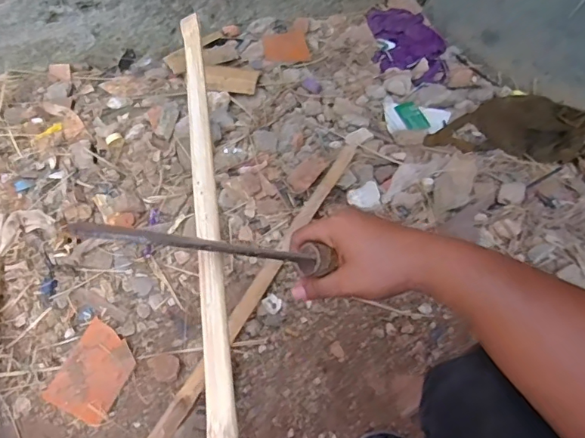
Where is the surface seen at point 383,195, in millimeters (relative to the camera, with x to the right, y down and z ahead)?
(200, -55, 1087)

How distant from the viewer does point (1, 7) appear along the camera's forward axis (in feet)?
3.791

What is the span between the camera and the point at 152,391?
0.831 m

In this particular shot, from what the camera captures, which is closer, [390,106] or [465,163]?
[465,163]

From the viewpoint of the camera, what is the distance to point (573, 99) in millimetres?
1167

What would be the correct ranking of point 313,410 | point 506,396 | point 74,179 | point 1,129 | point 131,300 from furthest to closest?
1. point 1,129
2. point 74,179
3. point 131,300
4. point 313,410
5. point 506,396

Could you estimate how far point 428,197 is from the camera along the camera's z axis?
1075 mm

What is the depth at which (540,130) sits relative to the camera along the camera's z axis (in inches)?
44.75

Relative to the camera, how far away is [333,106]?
1198 millimetres

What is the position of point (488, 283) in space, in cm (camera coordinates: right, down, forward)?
(14.9, 4.8, 38.8)

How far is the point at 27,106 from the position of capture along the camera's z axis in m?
1.200

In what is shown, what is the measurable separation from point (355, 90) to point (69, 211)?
0.780m

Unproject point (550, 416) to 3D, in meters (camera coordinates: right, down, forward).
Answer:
(0.182, 0.139, 0.376)

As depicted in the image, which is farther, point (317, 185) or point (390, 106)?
point (390, 106)

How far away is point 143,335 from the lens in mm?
896

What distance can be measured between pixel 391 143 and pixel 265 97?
349 mm

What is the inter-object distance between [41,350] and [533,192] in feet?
3.395

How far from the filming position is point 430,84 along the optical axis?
4.216ft

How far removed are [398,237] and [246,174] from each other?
2.317 feet

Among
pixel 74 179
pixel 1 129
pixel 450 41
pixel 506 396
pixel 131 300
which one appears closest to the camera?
pixel 506 396

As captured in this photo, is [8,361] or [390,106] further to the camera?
[390,106]

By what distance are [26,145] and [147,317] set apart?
1.896ft

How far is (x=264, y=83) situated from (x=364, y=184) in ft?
1.358
